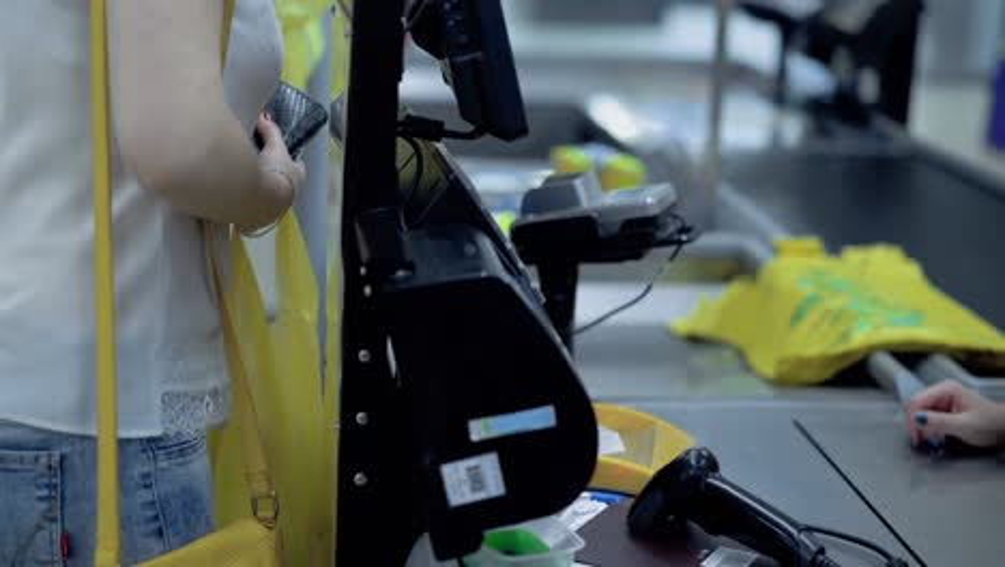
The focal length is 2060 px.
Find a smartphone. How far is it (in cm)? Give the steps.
Position in the image: (295, 117)
Edges: (293, 86), (297, 157)
Size in the image = sqrt((297 - 293)**2 + (157 - 86)**2) = 71 px
Real size ~ 8.0 cm
Depth = focal length * real size / size in the image = 2060 * 8.0 / 71 = 232.1 cm
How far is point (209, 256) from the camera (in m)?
2.081
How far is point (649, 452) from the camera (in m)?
2.531
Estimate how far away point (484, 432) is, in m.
1.905
